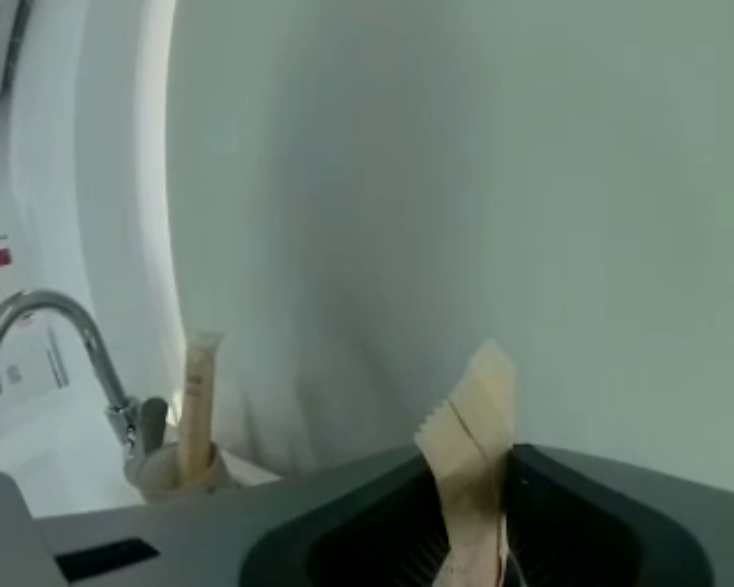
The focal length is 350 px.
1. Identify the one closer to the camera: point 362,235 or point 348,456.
point 362,235
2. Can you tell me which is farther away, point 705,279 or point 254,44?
point 254,44
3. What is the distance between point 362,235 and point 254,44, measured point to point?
around 30.8 cm
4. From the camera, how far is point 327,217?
around 39.2 cm
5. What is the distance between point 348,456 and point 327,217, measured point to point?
around 32.1 cm
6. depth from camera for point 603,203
around 21.6 cm
